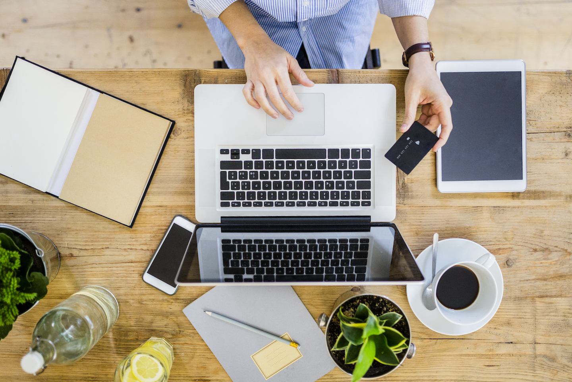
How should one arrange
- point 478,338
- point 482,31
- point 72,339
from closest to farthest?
point 72,339
point 478,338
point 482,31

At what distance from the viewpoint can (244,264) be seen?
68 centimetres

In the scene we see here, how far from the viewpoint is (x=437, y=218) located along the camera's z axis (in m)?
0.77

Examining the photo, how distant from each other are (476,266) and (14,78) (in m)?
1.11

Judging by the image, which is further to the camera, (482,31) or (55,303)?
(482,31)

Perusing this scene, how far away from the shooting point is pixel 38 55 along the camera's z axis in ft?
4.57

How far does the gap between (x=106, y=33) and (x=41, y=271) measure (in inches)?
45.8

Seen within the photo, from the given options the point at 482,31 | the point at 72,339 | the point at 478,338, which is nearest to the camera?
the point at 72,339

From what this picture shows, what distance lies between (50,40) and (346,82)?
4.67ft

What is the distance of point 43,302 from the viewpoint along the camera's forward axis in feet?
2.43

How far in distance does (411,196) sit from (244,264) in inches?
17.2

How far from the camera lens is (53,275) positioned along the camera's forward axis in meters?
0.74

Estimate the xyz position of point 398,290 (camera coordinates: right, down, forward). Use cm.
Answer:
(27, 24, 75)

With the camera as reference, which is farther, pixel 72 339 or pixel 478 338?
pixel 478 338

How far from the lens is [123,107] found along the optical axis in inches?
29.3

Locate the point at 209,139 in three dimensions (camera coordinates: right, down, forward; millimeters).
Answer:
(-178, -122, 727)

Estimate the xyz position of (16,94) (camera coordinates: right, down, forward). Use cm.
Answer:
(-63, -22, 72)

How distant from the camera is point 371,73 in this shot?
0.75m

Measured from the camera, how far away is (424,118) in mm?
752

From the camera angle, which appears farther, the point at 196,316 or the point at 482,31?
the point at 482,31

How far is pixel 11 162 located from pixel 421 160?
0.97 m

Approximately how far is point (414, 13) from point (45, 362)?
3.47 ft

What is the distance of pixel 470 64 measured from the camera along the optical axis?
2.37ft
